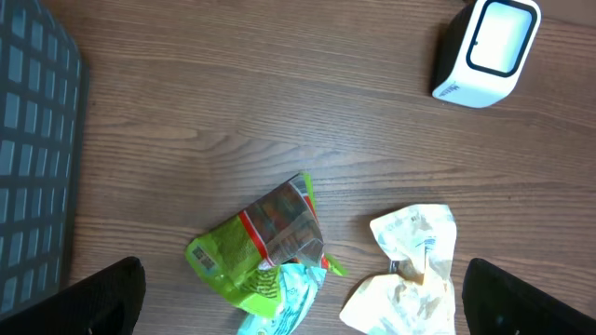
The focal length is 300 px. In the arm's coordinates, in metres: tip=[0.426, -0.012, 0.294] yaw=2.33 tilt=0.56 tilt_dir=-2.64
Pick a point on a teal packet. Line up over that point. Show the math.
Teal packet: pixel (301, 278)
Spot straight below the gripper: (262, 215)
Error right in the picture ≈ 0.045 m
Error up in the picture ≈ -0.069 m
Picture right, in the arm's axes = (cos(yaw), sin(yaw)) = (cos(2.33), sin(2.33)) = (-0.688, 0.725)
Picture up, in the arm's axes = (-sin(yaw), cos(yaw)) = (-0.725, -0.688)
Move = error right · picture right + error up · picture up = 0.045 · (-0.688, 0.725) + (-0.069) · (-0.725, -0.688) = (0.019, 0.080) m
Target = tip + move = (0.426, -0.012) + (0.019, 0.080) = (0.445, 0.068) m
Length of the move = √(0.019² + 0.080²) = 0.082 m
Lined up before the move (within 0.02 m)? 0.082 ≥ 0.02, so no
